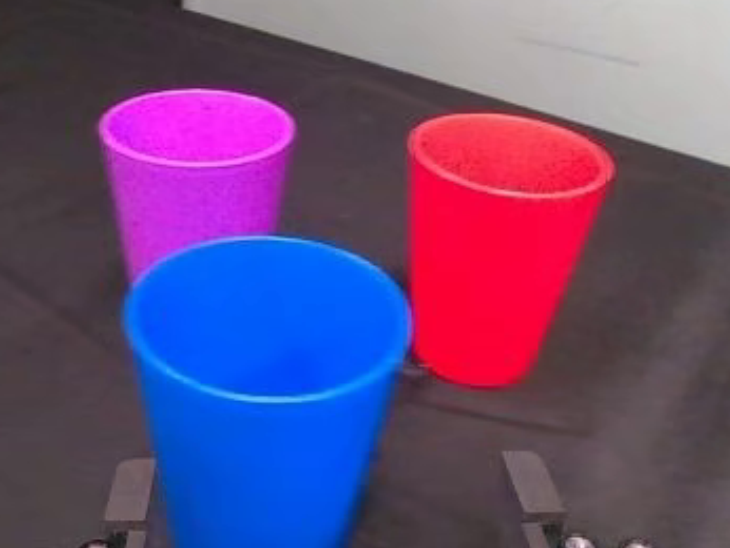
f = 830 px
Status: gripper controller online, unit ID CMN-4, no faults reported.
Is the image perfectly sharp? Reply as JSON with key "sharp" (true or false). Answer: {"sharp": false}
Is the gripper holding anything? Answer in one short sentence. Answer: The gripper doesn't appear to be holding anything, as its fingers are spread open.
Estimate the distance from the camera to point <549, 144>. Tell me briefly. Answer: Somewhere near 0.300 m.
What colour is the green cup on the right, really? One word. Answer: Red
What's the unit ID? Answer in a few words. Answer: Unit ID CMN-4
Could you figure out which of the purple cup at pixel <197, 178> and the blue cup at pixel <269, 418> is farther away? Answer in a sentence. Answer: The purple cup is deeper.
